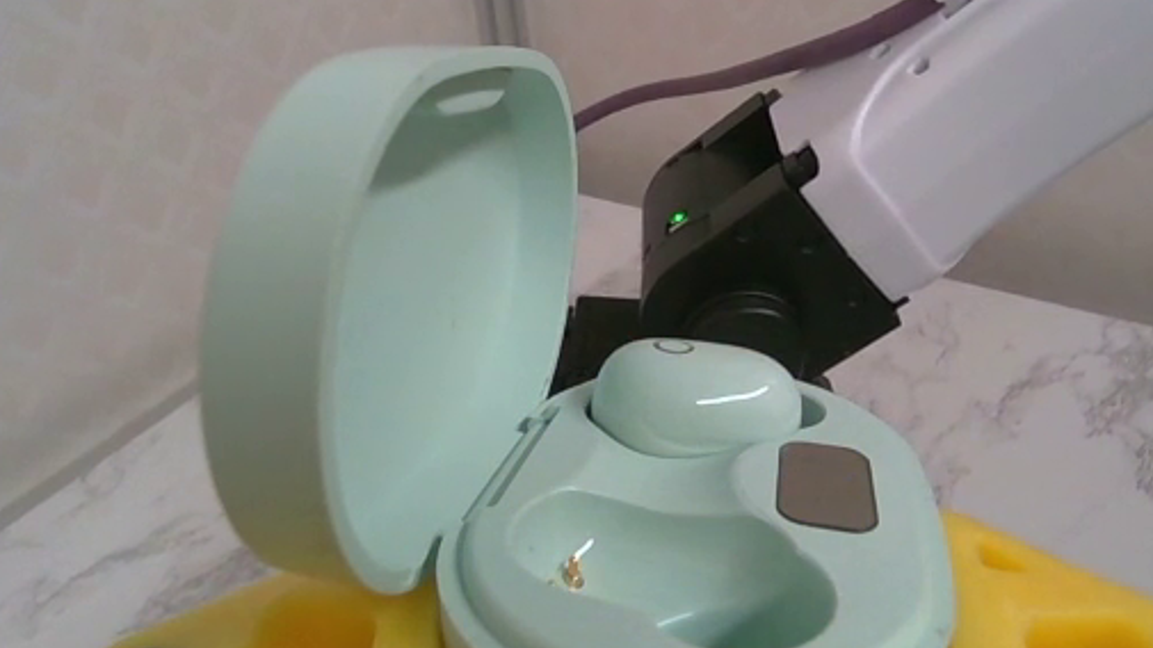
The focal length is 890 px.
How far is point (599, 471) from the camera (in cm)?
7.9
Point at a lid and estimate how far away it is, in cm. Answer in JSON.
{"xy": [393, 254], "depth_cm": 7.5}
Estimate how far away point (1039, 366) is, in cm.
62.7
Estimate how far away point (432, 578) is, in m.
0.071
